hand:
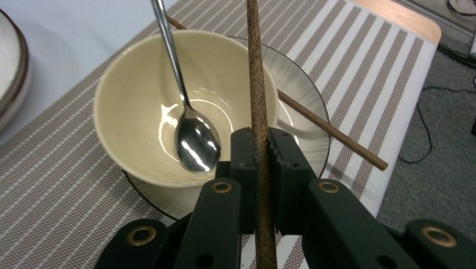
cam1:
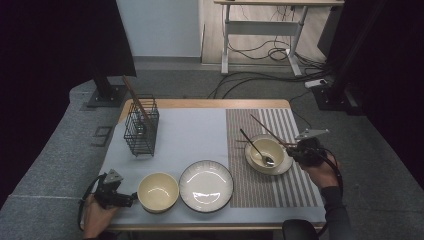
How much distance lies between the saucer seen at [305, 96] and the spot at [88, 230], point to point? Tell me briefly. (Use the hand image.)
roughly 219 mm

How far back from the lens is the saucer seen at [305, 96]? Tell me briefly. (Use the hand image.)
Around 234 mm.

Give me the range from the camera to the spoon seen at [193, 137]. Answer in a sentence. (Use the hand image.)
The spoon seen at [193, 137] sits about 187 mm away.

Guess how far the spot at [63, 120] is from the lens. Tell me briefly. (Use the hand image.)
Around 224 mm.

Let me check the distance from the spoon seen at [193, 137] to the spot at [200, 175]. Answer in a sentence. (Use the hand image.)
They're about 31 mm apart.

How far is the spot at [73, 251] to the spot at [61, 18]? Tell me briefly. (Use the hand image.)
Roughly 249 mm in a straight line.

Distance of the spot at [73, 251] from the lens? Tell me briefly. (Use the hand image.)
183 mm from the camera.

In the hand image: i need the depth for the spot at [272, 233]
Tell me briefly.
Depth: 82 mm.

